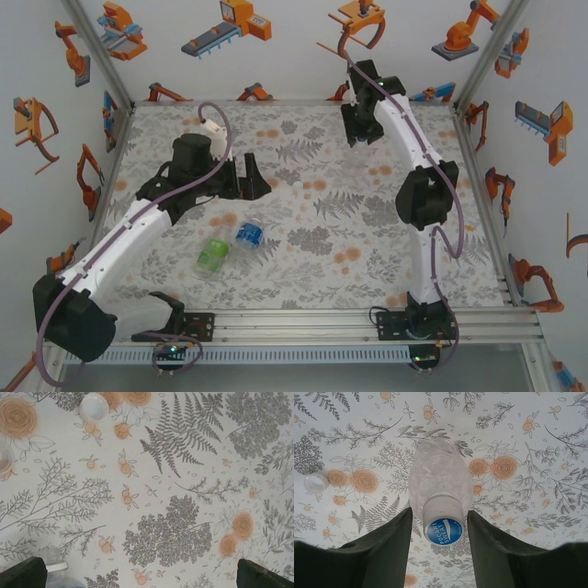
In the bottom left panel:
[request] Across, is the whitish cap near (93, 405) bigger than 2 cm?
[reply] yes
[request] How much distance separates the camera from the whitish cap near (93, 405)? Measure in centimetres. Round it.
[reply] 34 cm
